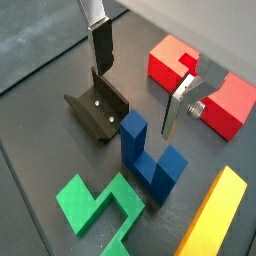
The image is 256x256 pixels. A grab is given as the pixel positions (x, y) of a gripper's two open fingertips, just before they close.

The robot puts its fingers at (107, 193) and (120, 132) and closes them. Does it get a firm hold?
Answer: No

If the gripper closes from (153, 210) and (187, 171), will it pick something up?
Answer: No

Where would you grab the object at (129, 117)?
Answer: [[157, 206], [161, 140]]

